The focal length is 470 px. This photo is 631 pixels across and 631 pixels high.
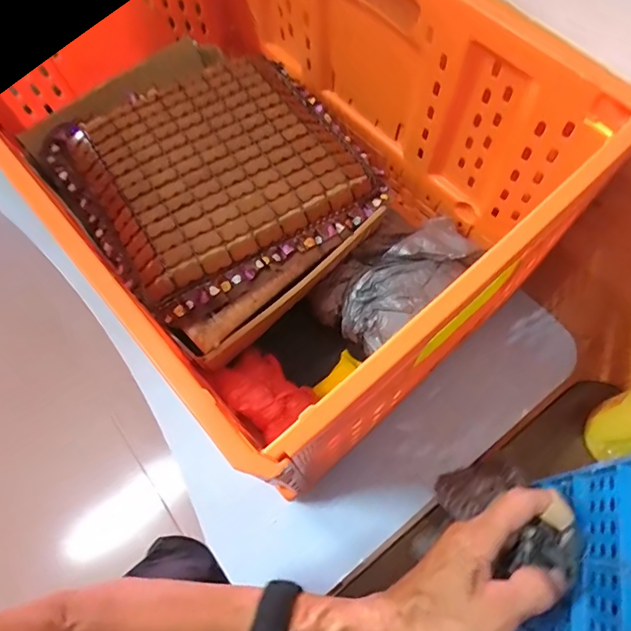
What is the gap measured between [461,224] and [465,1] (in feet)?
0.862

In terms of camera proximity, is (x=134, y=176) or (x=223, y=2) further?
(x=223, y=2)

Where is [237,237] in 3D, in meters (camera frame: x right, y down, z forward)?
(-0.078, -0.078, 0.474)

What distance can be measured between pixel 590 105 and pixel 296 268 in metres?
0.298

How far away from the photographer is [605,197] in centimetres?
44.8

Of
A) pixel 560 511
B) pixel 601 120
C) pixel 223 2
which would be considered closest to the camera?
pixel 560 511

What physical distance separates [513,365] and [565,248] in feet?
0.503

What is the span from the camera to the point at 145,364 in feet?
1.966

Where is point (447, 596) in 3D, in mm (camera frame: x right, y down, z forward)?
(78, 167, 281)

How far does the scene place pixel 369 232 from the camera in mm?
578

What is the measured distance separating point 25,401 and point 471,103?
0.572 metres

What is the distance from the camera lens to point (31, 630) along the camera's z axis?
0.904 feet

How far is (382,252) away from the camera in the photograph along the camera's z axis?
553 millimetres

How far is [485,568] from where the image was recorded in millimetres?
289

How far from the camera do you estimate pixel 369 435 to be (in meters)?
0.561

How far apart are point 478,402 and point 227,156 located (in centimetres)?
40.7

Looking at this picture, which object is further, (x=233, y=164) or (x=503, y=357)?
(x=503, y=357)

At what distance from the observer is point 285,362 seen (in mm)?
576

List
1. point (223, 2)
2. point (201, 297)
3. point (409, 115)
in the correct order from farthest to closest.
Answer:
point (223, 2), point (409, 115), point (201, 297)

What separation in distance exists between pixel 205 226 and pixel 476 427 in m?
0.380

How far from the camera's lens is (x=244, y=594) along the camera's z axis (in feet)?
1.037

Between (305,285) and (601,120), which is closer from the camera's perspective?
(601,120)

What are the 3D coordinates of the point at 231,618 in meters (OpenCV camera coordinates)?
(-0.053, 0.190, 0.297)
